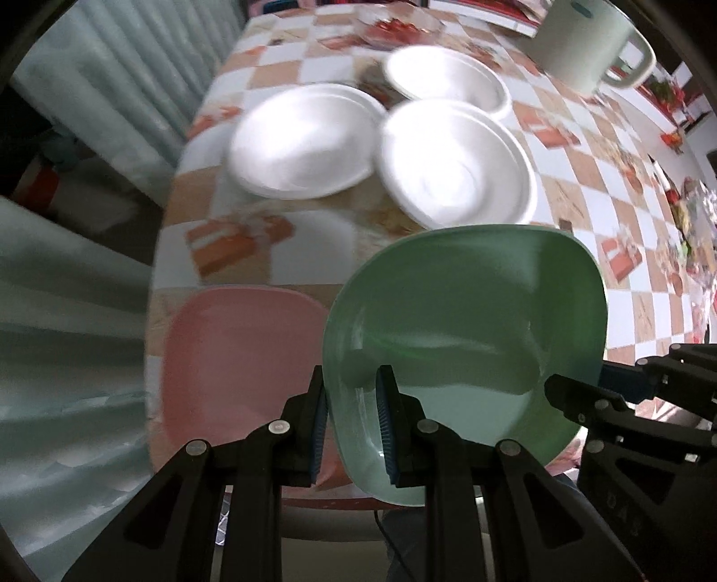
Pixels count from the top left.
How do the point at (485, 331) and the point at (373, 161) compare, which is closer to the camera?
the point at (485, 331)
For the log: distance between the point at (470, 329) and the point at (485, 331)? (Unit: cm)
0.9 centimeters
Let me know how far beyond the point at (470, 329) the point at (291, 276) sits along the viewing direction. (Unit: cm)
7.9 centimeters
Find the distance between the point at (191, 333) and the camera. (Unit: cm)
18.6 centimeters
How far off is the point at (481, 104) from the point at (373, 161)? (Unit: cm)
16.7 centimeters
